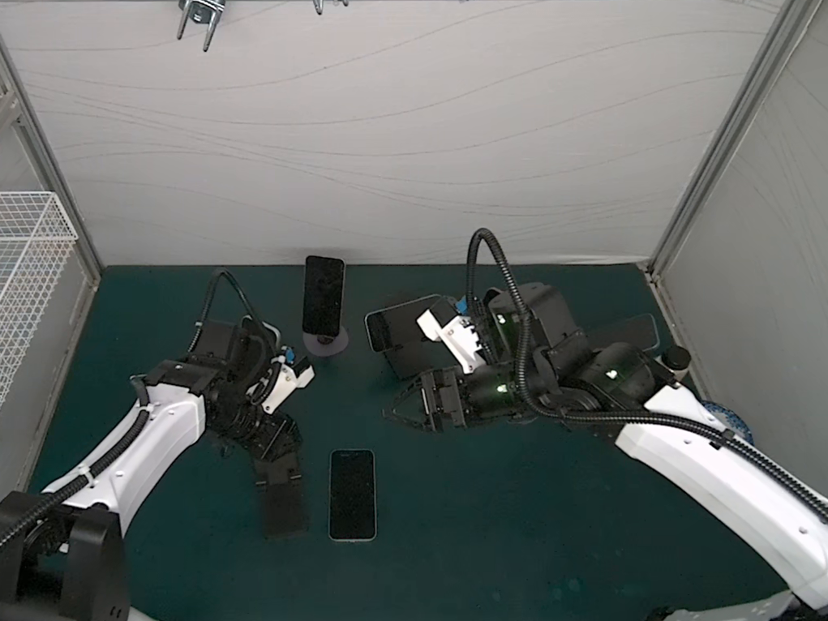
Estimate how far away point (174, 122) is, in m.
1.015
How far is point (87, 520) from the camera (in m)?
0.443
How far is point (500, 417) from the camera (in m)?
0.628
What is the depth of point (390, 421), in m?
0.666
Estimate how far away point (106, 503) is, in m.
0.462
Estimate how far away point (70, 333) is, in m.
1.189
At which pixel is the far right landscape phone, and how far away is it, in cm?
(640, 333), 93.9 cm
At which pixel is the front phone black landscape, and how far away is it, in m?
(353, 476), 0.937 m
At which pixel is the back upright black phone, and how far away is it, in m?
(322, 310), 1.067 m
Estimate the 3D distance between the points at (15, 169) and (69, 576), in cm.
77.7
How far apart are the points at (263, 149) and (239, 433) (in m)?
0.554
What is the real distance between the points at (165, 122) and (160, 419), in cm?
63.8
